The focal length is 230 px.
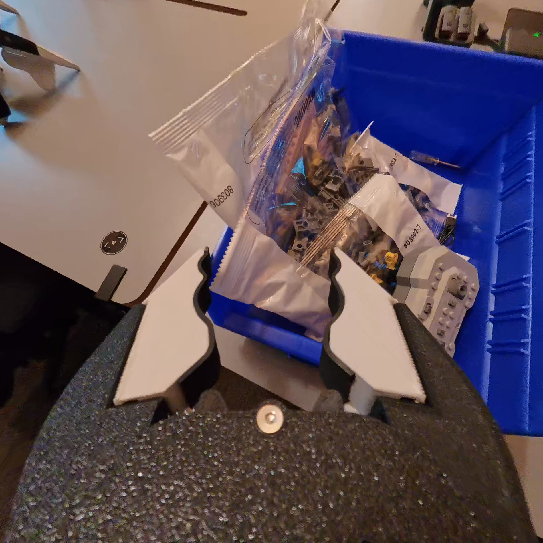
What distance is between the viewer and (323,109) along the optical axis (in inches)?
7.71

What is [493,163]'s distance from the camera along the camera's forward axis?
234 millimetres

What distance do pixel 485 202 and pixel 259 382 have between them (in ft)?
0.918

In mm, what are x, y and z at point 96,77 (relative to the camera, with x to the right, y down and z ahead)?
(-319, -352, 418)

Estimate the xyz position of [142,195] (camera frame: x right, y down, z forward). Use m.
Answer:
(-0.182, -0.107, 0.322)

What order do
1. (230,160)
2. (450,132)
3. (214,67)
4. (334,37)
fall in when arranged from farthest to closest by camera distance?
1. (214,67)
2. (450,132)
3. (334,37)
4. (230,160)

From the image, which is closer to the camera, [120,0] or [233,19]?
[233,19]

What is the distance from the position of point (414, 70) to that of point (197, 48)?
41.0 centimetres

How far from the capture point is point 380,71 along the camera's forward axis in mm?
235

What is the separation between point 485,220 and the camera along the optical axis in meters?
0.216

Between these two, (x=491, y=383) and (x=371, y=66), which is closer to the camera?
(x=491, y=383)

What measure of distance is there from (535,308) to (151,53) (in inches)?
25.69

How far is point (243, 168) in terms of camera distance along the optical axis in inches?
5.84

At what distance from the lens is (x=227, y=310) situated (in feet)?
0.628

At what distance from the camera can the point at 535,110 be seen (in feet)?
0.681

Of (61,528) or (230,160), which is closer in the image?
(61,528)

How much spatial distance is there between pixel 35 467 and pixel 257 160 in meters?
0.167

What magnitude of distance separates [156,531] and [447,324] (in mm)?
207

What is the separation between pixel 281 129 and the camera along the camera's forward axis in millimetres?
168

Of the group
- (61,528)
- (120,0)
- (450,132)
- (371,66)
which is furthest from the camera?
(120,0)

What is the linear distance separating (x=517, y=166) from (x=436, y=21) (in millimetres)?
225

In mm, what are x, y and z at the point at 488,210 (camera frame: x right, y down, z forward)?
(204, -57, 218)

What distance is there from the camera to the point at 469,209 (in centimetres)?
24.4
